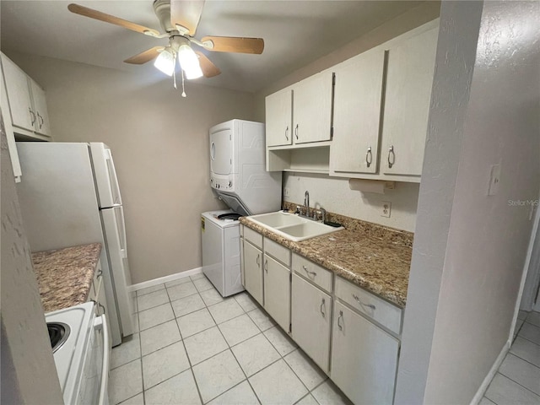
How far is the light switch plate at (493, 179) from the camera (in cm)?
89.1
